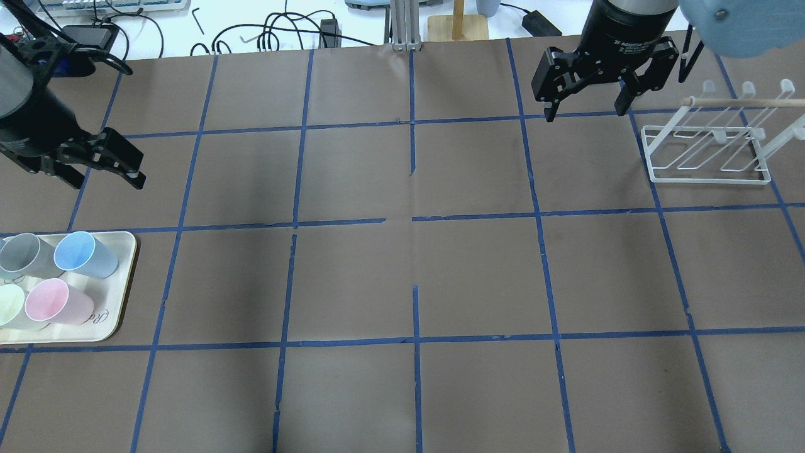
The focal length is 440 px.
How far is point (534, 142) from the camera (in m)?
0.944
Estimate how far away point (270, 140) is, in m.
0.988
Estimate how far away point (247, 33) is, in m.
1.235
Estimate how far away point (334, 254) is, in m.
0.866
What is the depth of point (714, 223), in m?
0.843
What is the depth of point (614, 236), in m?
0.845
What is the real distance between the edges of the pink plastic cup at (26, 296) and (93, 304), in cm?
10.1
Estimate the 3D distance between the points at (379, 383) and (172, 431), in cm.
36.0
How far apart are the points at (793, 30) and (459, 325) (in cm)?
61.8
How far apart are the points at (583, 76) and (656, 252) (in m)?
0.485
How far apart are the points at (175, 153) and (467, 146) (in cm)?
65.1
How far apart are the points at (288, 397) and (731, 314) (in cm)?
78.9
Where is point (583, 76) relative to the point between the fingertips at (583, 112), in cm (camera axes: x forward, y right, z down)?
-7.7, -3.1, -2.0
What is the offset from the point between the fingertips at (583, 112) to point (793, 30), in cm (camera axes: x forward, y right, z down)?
-30.0, 0.8, 2.7
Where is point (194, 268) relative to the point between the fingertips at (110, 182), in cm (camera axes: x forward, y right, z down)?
26.6, -1.2, 14.5
